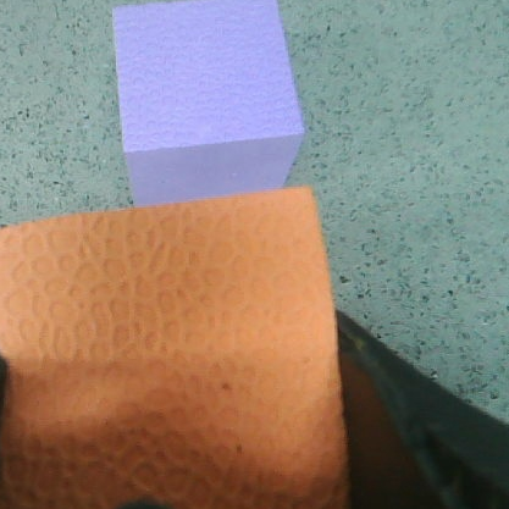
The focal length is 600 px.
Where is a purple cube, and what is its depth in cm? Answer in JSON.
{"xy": [210, 114], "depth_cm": 20.0}
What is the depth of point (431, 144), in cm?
26.0
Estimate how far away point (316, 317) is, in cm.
10.0
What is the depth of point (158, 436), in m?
0.095
